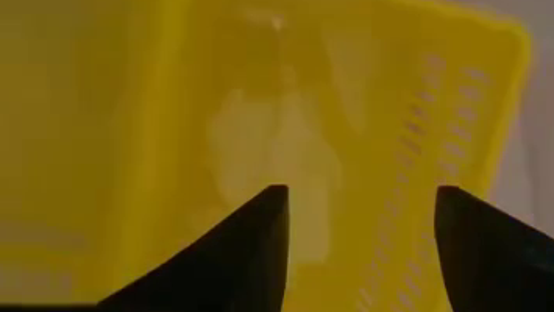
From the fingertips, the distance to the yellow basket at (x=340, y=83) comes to 4.2 inches.
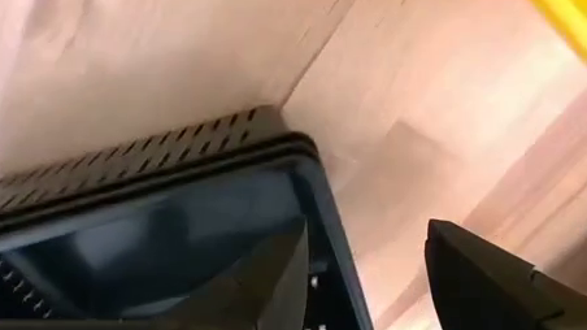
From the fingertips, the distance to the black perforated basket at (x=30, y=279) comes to 7.0 inches.
